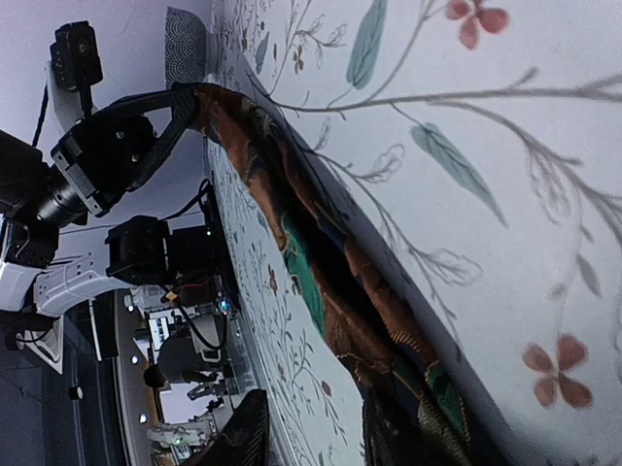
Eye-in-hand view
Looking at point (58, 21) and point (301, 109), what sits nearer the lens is point (301, 109).
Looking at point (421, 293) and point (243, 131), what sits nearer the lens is point (421, 293).
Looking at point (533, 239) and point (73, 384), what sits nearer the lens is point (533, 239).
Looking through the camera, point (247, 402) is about 8.2 cm away.
